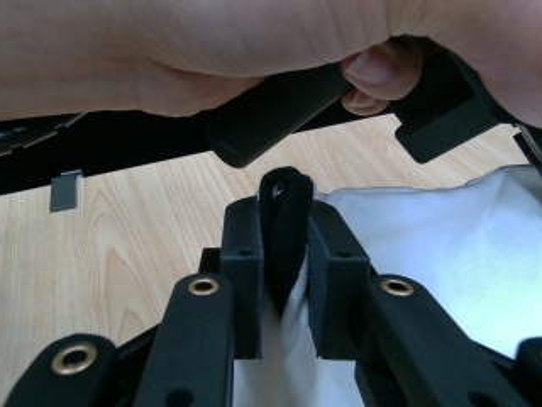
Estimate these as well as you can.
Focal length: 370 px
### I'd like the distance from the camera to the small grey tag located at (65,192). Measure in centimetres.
About 31.4 centimetres.

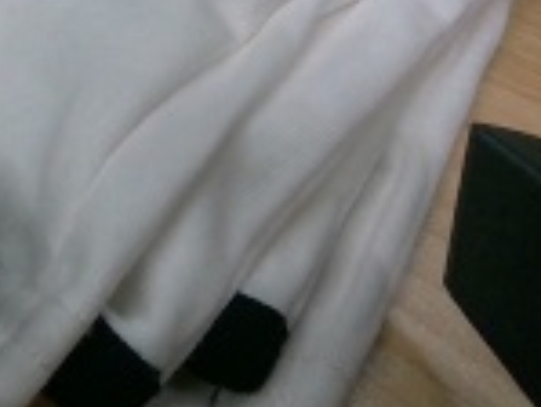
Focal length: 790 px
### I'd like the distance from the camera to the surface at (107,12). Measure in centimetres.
About 12.2 centimetres.

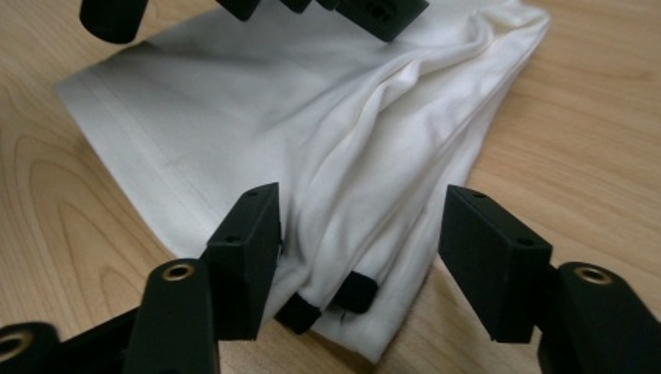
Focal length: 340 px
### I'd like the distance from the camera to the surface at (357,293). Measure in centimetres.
About 9.0 centimetres.

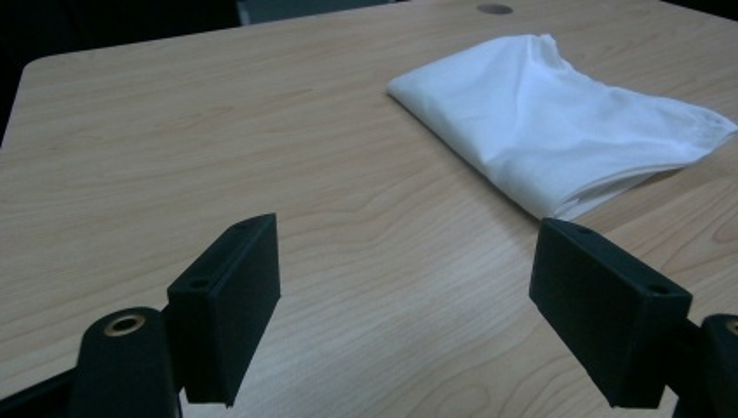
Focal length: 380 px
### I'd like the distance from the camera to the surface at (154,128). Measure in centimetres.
About 29.6 centimetres.

